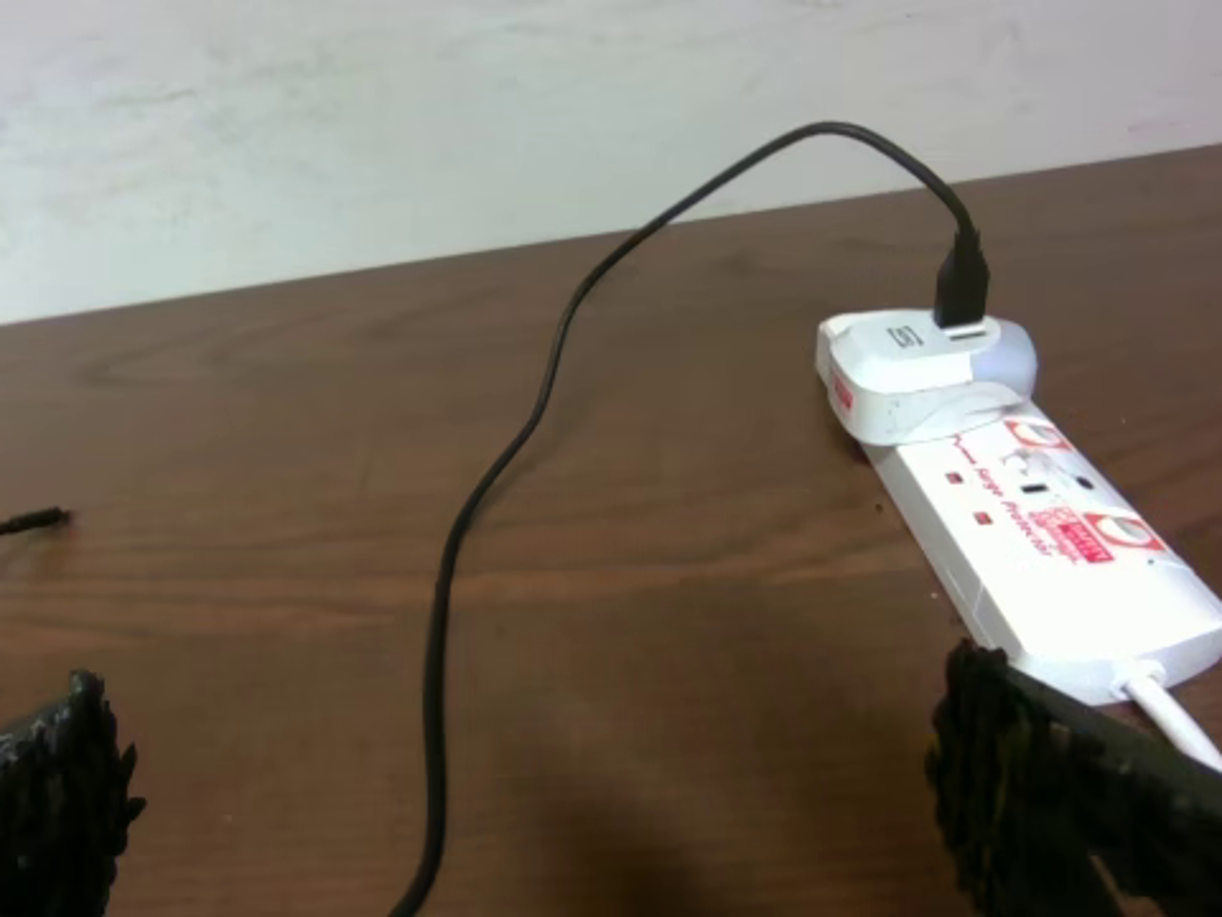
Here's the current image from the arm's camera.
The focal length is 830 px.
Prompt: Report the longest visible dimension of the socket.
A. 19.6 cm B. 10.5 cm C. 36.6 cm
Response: B

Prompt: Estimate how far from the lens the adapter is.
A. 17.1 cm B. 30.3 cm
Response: B

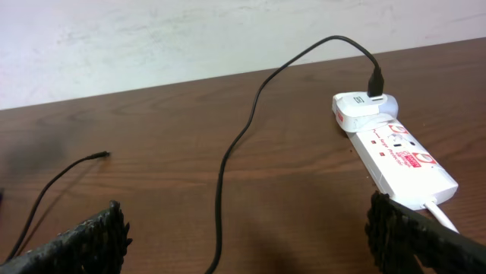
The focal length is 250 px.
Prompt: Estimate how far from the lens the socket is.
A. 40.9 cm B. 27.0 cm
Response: B

